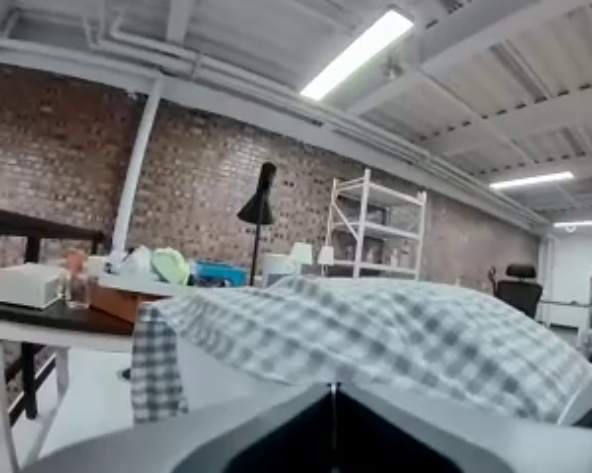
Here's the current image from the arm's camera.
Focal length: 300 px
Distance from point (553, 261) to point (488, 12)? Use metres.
4.99 meters
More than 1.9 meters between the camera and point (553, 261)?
yes
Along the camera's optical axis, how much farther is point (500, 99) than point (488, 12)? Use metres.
1.17 meters
